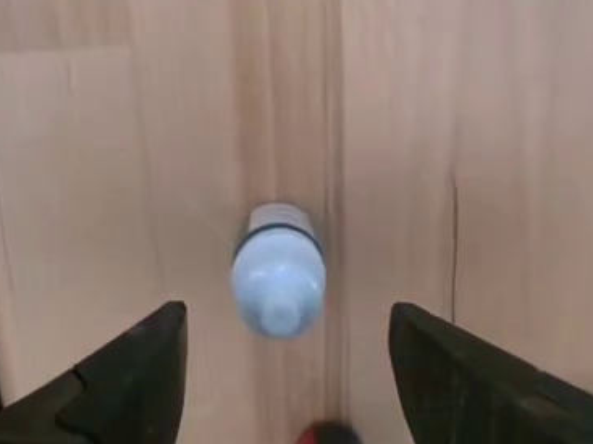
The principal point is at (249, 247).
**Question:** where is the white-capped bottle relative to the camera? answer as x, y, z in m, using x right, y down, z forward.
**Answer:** [0.005, 0.004, 0.087]

